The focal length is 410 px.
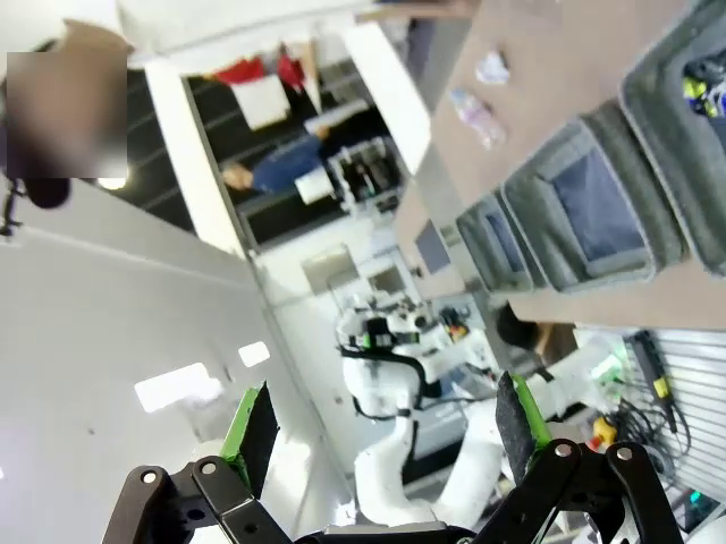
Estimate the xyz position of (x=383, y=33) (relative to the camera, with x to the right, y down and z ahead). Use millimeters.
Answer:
(91, -1031, 1502)

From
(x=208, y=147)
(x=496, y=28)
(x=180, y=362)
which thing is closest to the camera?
(x=496, y=28)

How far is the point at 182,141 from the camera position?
6068 mm

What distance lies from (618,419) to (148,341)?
270.0 centimetres

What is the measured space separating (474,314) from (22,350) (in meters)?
2.179

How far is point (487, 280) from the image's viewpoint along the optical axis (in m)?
1.029

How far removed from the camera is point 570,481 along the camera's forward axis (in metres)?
0.087

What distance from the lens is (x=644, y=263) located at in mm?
491

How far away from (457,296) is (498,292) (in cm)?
117.2

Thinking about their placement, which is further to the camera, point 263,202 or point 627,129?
point 263,202

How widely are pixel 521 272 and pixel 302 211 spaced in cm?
587.9

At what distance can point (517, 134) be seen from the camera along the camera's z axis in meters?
0.707

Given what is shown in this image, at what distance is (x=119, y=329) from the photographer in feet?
7.552

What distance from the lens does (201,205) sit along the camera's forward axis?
6117 millimetres

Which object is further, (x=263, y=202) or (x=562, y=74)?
(x=263, y=202)

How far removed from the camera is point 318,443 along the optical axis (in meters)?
5.486

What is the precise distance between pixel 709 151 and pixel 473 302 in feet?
5.579

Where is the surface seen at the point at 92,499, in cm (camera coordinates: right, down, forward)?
(-119.1, 95.4, 138.7)

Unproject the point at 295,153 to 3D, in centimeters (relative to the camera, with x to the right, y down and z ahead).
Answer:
(-54.2, -106.4, 327.1)

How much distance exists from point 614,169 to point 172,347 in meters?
3.077

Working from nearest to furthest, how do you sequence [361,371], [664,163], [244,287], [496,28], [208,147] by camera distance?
[664,163] < [496,28] < [361,371] < [244,287] < [208,147]

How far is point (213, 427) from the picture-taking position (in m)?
2.916

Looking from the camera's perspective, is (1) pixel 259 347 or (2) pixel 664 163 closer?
(2) pixel 664 163
